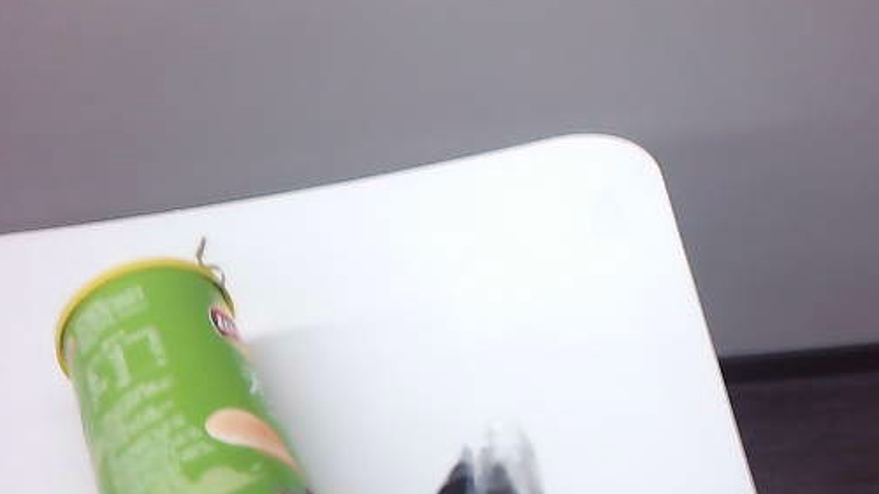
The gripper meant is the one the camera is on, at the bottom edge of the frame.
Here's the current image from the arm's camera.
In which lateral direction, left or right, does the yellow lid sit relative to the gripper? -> Should be left.
